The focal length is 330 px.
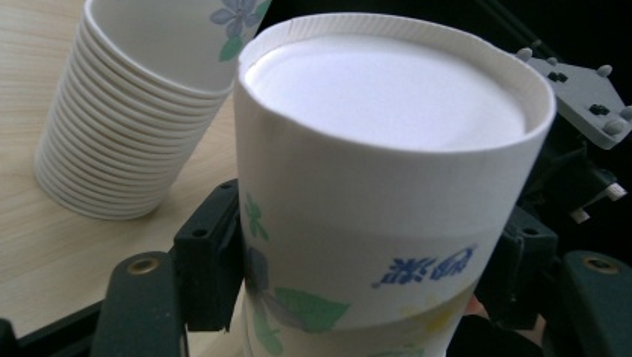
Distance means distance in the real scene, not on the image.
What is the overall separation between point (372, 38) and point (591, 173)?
0.377 ft

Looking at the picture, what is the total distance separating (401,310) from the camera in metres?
0.062

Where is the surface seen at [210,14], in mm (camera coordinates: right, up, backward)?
(-42, 66, -131)

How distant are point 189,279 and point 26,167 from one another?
0.175 metres

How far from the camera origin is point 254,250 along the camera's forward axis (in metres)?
0.069

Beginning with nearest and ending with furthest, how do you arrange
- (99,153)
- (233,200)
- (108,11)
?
1. (233,200)
2. (108,11)
3. (99,153)

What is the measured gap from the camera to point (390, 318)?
0.062 meters

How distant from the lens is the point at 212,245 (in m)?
0.068

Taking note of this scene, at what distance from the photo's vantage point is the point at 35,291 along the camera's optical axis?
0.482 ft

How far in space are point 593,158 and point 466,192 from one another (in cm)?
13.4

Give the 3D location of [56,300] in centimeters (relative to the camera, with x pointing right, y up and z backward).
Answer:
(-11.9, -5.6, -15.0)

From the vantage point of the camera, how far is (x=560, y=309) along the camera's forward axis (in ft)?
0.212

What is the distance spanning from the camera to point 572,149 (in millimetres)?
132

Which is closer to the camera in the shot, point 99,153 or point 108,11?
point 108,11

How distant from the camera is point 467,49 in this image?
0.245ft

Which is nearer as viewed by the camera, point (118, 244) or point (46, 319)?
point (46, 319)

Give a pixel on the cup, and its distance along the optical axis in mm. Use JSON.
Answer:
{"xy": [375, 224], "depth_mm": 50}
